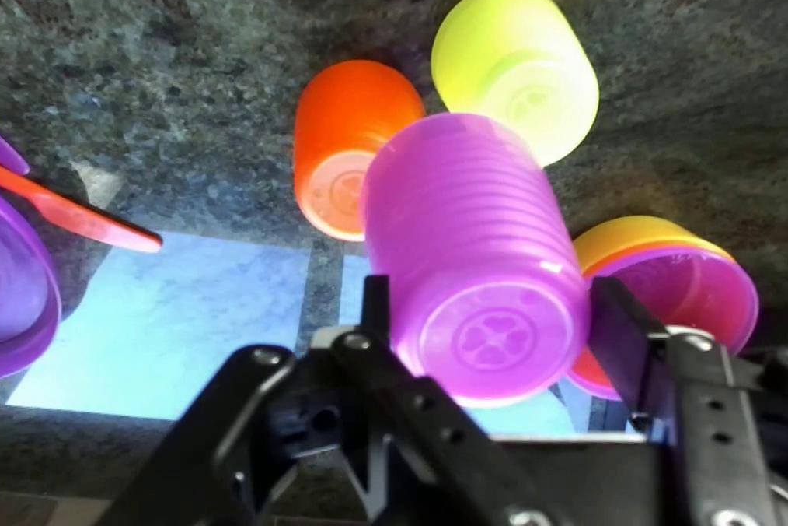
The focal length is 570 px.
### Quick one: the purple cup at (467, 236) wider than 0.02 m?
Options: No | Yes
Yes

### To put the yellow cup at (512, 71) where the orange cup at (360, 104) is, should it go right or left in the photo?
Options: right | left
left

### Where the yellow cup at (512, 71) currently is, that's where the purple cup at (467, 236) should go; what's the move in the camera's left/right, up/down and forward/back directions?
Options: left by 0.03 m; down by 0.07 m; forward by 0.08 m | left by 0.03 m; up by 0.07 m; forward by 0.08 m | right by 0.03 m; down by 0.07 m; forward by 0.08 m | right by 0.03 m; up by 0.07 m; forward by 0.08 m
right by 0.03 m; up by 0.07 m; forward by 0.08 m

